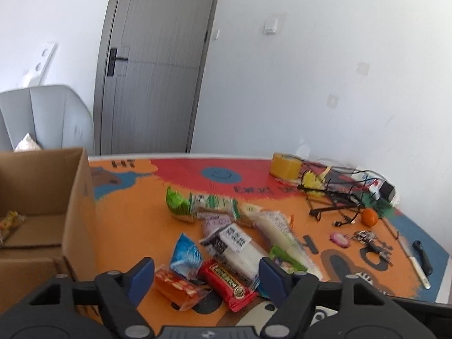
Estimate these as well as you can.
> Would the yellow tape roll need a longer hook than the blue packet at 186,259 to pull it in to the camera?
yes
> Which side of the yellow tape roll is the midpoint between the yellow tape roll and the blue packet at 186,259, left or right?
left
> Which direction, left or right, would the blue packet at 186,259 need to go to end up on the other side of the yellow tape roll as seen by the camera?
right
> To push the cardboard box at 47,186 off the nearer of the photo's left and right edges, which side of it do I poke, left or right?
right
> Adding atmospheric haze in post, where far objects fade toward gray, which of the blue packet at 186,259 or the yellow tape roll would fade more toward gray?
the yellow tape roll
